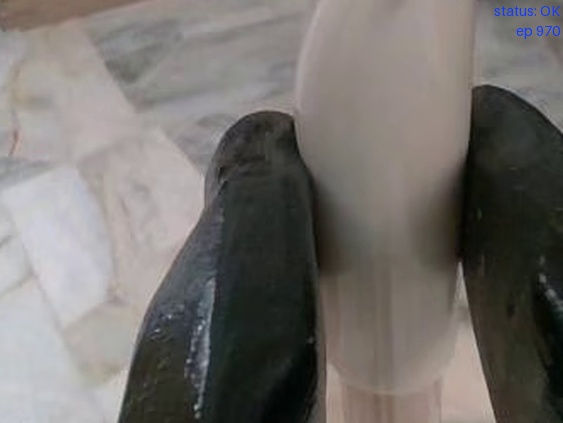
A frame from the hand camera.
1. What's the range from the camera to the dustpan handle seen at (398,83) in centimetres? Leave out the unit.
7.3
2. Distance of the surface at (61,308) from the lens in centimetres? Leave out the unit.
101.9
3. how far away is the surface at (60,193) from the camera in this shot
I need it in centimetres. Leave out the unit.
119.8
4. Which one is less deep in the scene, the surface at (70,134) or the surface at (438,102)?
surface at (438,102)
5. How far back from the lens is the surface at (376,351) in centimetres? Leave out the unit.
10.4
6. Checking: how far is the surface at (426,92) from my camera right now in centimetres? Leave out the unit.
7.4
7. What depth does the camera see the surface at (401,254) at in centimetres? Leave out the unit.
8.6
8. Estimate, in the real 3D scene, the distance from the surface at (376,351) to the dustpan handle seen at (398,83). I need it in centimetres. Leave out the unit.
4.6
